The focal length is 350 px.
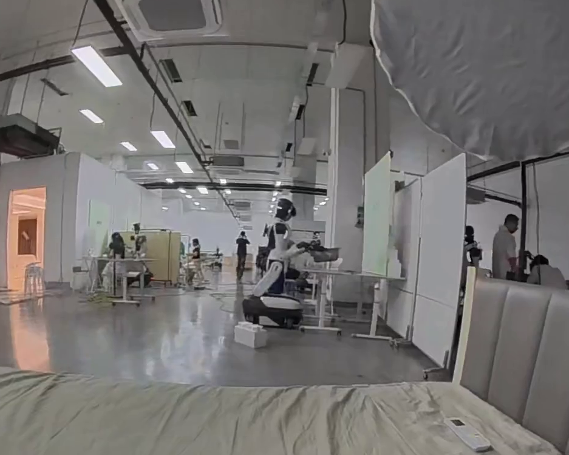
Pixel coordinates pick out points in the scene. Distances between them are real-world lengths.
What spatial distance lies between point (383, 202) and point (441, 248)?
134.6cm

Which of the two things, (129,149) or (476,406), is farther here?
(129,149)

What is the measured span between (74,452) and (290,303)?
3576 millimetres

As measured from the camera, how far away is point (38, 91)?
570.6 cm

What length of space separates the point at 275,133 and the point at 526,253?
7.201 metres

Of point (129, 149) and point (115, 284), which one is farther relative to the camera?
point (129, 149)

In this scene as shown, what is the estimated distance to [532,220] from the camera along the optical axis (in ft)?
21.437

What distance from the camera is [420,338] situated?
3.064m

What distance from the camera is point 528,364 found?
0.673 metres

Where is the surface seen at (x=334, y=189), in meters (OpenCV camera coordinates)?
(0.866, -0.688, 6.067)

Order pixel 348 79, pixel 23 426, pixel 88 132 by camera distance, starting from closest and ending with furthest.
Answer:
pixel 23 426
pixel 348 79
pixel 88 132

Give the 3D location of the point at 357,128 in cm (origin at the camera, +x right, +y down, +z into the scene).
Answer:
(133.8, -186.4, 623.5)

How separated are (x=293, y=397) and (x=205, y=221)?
674.2 centimetres

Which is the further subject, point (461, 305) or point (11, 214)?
point (11, 214)

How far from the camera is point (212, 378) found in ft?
7.286

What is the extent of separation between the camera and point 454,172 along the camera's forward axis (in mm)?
2673

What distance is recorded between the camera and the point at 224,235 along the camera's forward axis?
23.936ft

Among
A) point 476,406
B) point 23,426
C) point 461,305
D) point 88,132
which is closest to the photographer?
point 23,426

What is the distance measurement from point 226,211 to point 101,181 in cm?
297.2

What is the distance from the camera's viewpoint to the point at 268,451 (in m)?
0.547

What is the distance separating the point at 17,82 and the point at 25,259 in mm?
3847

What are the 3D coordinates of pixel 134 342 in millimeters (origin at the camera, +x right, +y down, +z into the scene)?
(-1498, 1085, 3062)

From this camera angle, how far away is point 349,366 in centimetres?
263.8
